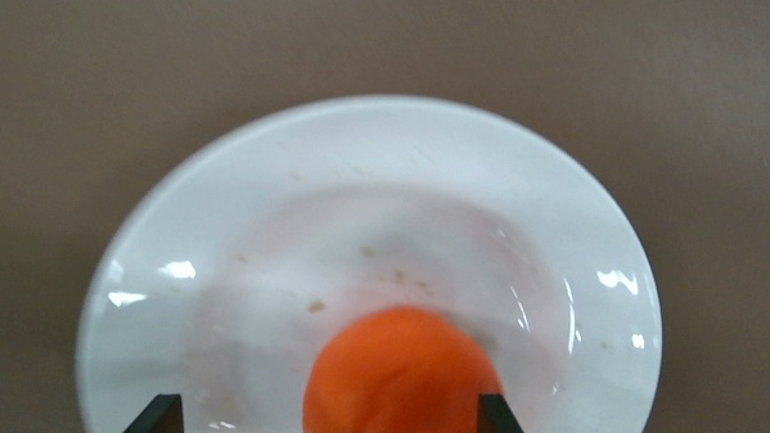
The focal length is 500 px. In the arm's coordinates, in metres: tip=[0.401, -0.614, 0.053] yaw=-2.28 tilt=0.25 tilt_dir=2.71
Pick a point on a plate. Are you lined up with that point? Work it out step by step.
Plate: pixel (334, 211)
Spot straight below the gripper: (331, 385)
Offset right in the picture ≈ 0.004 m
Offset up in the picture ≈ 0.052 m
Picture right, in the arm's axes = (cos(yaw), sin(yaw)) = (cos(-2.28), sin(-2.28)) = (-0.651, -0.759)
Picture up, in the arm's axes = (-sin(yaw), cos(yaw)) = (0.759, -0.651)
Move = offset right × picture right + offset up × picture up = 0.004 × (-0.651, -0.759) + 0.052 × (0.759, -0.651) = (0.037, -0.037) m
Goal = tip + move = (0.401, -0.614) + (0.037, -0.037) = (0.438, -0.651) m
Length of the move = √(0.037² + (-0.037)²) = 0.052 m
Lined up (within 0.02 m)? 0.052 ≥ 0.02, so no
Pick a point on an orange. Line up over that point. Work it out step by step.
Orange: pixel (397, 383)
Spot straight below the gripper: (331, 385)
Offset right in the picture ≈ 0.023 m
Offset up in the picture ≈ 0.004 m
Picture right, in the arm's axes = (cos(yaw), sin(yaw)) = (cos(-2.28), sin(-2.28)) = (-0.651, -0.759)
Picture up, in the arm's axes = (-sin(yaw), cos(yaw)) = (0.759, -0.651)
Move = offset right × picture right + offset up × picture up = 0.023 × (-0.651, -0.759) + 0.004 × (0.759, -0.651) = (-0.012, -0.020) m
Goal = tip + move = (0.401, -0.614) + (-0.012, -0.020) = (0.389, -0.634) m
Length of the move = √((-0.012)² + (-0.020)²) = 0.023 m
Lined up before moving (within 0.02 m)? 0.023 ≥ 0.02, so no
